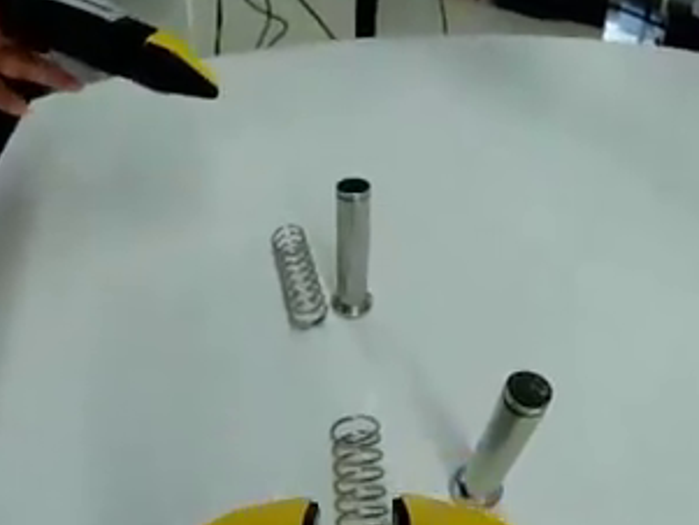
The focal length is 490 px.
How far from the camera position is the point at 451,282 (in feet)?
0.69

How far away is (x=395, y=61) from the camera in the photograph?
458 mm

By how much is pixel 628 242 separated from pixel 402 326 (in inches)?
5.65

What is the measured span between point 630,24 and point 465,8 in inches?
68.98

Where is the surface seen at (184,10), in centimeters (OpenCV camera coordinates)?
(-126.6, -198.6, 333.9)

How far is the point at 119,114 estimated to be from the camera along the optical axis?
14.55 inches

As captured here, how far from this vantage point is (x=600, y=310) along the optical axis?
19.9 centimetres

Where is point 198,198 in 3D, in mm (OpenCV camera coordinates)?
(-84, -36, 264)

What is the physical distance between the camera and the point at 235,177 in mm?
281

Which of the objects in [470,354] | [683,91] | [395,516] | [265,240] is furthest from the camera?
[683,91]

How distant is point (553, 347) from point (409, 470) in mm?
80

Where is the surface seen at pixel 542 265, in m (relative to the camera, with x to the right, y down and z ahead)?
(0.092, 0.001, 0.222)

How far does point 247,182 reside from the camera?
10.85 inches

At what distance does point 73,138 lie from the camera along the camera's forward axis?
0.34 m

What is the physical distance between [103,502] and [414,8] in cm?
437.4

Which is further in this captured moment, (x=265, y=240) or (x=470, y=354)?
(x=265, y=240)

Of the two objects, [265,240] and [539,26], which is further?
[539,26]

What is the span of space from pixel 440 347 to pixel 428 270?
0.04 meters

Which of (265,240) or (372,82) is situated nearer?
(265,240)

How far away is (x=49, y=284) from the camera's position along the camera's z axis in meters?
0.21

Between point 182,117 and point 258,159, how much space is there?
0.346 feet

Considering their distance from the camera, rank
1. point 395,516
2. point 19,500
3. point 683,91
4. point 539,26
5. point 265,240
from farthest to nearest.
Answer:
point 539,26 > point 683,91 > point 265,240 > point 19,500 > point 395,516

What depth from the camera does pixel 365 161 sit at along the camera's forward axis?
0.29 meters
